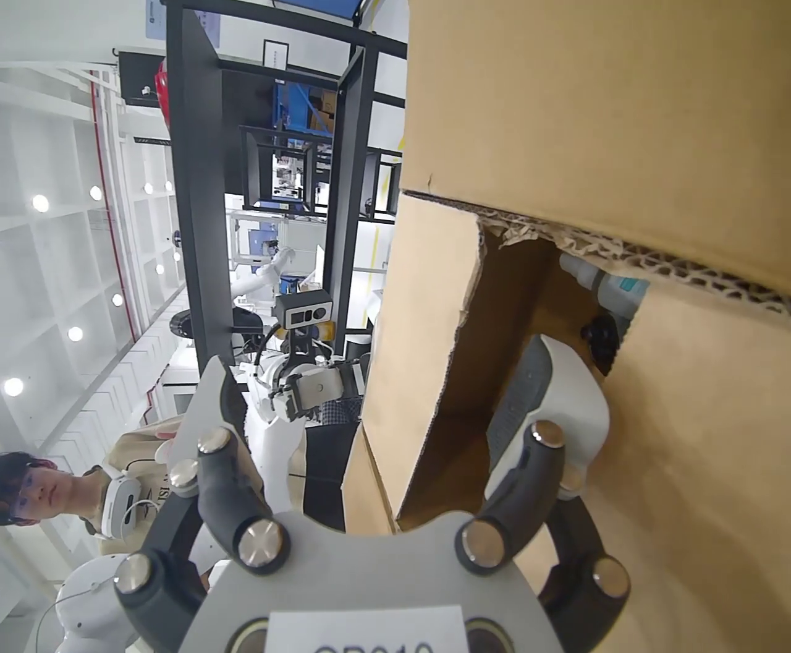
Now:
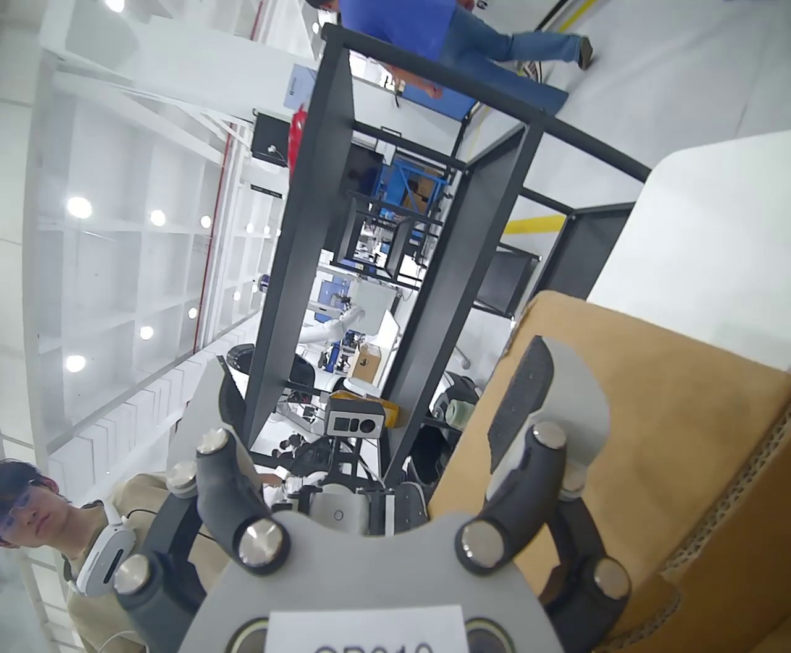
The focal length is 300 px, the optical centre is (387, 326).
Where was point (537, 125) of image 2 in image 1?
[372, 47]
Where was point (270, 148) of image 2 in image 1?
[145, 90]
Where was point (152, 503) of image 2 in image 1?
[145, 453]
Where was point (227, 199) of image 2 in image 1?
[111, 160]
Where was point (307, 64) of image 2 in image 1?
out of view
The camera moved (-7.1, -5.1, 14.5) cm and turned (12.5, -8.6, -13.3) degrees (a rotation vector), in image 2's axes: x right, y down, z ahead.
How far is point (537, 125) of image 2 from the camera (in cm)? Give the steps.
Same point in image 1: (372, 47)
Lens distortion: too large to triangulate
Depth ~ 45.5 cm
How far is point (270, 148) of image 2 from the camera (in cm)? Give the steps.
Same point in image 1: (145, 90)
Lens distortion: too large to triangulate
Depth ~ 303.8 cm
